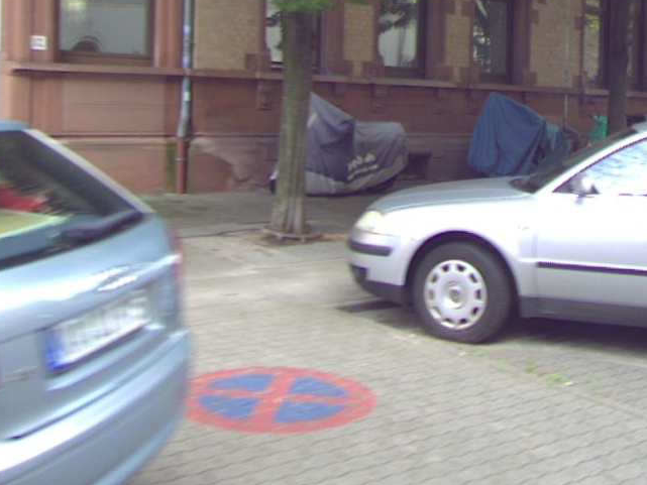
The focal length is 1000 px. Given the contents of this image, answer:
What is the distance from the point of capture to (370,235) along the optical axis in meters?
6.52

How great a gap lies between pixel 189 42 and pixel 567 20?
7.38 meters

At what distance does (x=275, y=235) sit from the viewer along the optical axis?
9.51 metres

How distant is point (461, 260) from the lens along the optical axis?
20.5 ft

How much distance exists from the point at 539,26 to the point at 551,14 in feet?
1.18

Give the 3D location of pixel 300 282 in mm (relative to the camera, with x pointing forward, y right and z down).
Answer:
(7570, -163, 280)

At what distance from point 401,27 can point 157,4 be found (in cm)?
760

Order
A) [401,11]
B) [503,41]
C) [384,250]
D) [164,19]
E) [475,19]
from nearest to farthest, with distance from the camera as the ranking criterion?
[384,250]
[164,19]
[475,19]
[503,41]
[401,11]

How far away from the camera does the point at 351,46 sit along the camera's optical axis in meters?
14.1

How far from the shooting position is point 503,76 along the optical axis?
16273 millimetres

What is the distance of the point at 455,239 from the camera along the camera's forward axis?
246 inches

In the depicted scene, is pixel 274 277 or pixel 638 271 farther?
pixel 274 277

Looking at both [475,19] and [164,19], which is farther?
[475,19]

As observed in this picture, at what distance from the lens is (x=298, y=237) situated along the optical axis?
950 centimetres

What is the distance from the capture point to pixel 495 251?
6543mm

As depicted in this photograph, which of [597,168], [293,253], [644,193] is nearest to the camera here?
[644,193]

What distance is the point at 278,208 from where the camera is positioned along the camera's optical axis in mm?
9723

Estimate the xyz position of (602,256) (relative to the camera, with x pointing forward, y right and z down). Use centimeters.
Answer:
(594, 167, 8)

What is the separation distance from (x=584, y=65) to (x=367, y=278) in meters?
11.9

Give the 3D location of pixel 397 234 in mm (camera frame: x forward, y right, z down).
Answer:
(6389, 474, -51)

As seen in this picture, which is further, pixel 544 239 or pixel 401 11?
pixel 401 11

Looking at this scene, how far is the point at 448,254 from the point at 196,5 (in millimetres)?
7320

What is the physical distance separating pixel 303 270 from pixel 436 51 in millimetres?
7878
